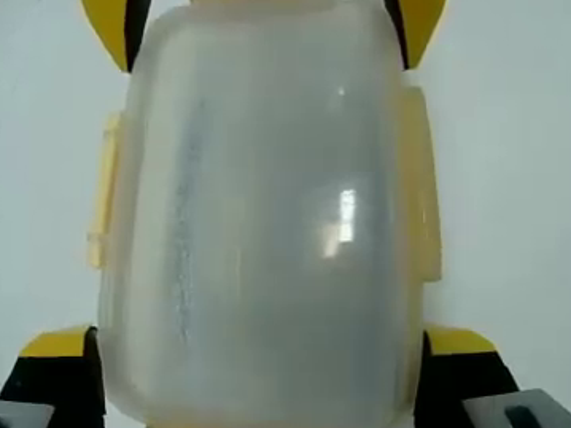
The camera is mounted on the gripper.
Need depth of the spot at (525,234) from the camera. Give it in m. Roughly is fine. I'd say 0.15 metres.
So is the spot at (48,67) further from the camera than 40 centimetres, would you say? No.
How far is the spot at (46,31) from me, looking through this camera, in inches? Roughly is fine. It's 9 inches away.
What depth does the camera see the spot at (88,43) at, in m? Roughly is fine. Approximately 0.22 metres.
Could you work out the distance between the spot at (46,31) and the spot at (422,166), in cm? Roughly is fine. approx 35 centimetres
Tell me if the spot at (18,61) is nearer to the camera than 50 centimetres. Yes.
